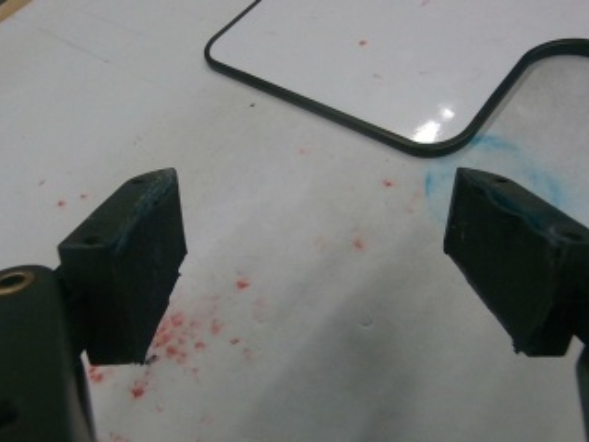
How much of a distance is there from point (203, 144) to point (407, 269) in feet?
0.373

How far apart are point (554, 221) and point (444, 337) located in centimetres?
5.8

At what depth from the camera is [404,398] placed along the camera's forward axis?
116 millimetres

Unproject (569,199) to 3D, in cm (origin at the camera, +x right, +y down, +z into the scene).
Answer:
(9.5, -0.7, 13.7)

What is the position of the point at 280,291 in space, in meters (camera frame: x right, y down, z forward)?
(-0.005, 0.025, 0.143)

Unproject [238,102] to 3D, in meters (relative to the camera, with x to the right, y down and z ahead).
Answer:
(-0.029, -0.061, 0.204)

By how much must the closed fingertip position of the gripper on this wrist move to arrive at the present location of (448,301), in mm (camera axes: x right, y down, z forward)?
(45, 30, 20)

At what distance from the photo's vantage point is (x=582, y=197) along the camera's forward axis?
136 millimetres

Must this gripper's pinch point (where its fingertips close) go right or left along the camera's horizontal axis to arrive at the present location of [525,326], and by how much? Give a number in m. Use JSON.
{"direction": "right", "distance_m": 0.042}

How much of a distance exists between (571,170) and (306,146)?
0.101 meters

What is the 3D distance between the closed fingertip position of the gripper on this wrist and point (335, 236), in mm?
45

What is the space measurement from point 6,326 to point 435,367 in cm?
10.8

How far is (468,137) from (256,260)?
0.313 feet

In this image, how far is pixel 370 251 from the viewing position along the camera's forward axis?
0.471 feet

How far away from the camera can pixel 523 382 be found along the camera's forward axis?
112 millimetres

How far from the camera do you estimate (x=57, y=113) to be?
23.8 cm

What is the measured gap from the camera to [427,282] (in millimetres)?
133

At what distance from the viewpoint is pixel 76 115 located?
232mm

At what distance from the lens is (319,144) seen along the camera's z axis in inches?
6.93

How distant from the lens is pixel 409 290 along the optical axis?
0.436 feet

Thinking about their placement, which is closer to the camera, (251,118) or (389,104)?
(389,104)

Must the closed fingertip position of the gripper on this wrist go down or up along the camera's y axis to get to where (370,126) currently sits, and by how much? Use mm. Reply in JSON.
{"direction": "up", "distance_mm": 36}

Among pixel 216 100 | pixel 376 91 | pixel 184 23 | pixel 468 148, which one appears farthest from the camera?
pixel 184 23

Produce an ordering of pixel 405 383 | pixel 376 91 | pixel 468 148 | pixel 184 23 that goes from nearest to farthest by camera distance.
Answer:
pixel 405 383 < pixel 468 148 < pixel 376 91 < pixel 184 23

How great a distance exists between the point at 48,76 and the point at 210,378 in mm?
240

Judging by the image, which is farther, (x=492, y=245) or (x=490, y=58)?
(x=490, y=58)
